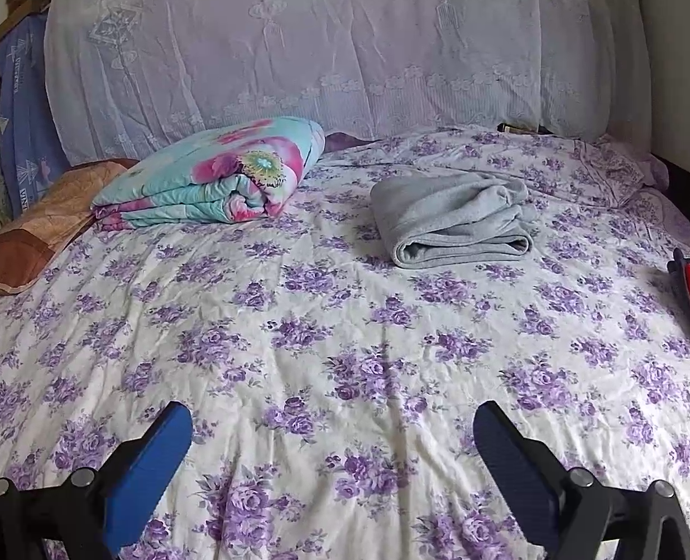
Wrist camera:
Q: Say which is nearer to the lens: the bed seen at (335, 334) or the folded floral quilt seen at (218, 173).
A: bed
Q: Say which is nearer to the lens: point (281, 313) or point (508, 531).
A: point (508, 531)
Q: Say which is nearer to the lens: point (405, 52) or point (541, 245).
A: point (541, 245)
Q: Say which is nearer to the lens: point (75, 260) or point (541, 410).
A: point (541, 410)
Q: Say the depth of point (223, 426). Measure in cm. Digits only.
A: 23.2
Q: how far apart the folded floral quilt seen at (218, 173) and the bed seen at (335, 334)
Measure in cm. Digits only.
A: 37.8
